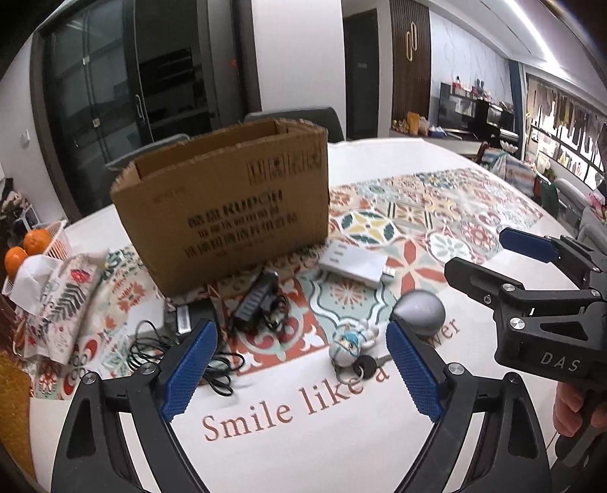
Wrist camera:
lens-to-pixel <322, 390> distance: 7.0 inches.
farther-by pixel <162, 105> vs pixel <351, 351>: 83.8 inches.
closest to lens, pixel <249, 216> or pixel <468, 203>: Pixel <249, 216>.
